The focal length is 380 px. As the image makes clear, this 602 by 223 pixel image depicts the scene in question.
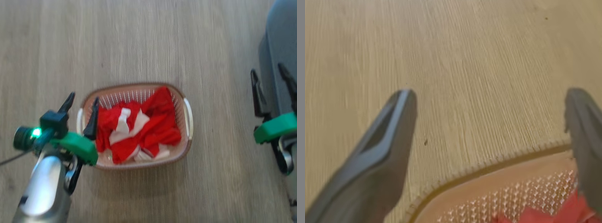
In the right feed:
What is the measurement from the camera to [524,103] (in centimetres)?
60.5

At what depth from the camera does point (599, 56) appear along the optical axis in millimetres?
653

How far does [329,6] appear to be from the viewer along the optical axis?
0.767m

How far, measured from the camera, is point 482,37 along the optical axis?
69.5 centimetres

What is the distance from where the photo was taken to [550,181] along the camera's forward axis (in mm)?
410

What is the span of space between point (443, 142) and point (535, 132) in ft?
0.461

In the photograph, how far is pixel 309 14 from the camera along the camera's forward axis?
0.753m

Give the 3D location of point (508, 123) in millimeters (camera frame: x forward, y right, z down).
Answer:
(588, 86, 19)

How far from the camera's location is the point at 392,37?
70.7 cm

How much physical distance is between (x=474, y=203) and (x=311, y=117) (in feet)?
1.106

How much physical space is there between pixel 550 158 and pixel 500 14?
1.376 ft

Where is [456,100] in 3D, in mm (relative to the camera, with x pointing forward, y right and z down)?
(619, 5, -20)

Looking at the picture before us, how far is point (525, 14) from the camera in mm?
727

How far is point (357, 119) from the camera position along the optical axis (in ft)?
2.002

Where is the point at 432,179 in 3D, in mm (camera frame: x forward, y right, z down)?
(546, -27, 92)
